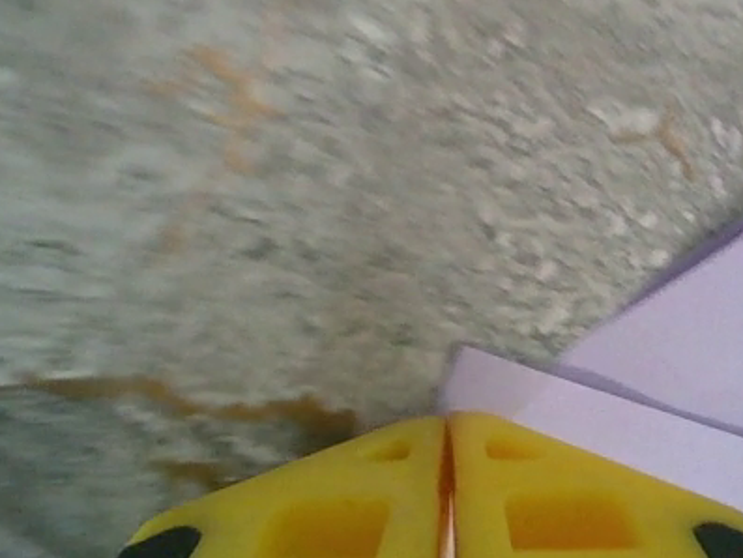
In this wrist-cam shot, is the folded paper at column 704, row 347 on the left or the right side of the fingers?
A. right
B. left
A
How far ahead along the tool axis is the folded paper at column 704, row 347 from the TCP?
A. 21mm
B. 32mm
B
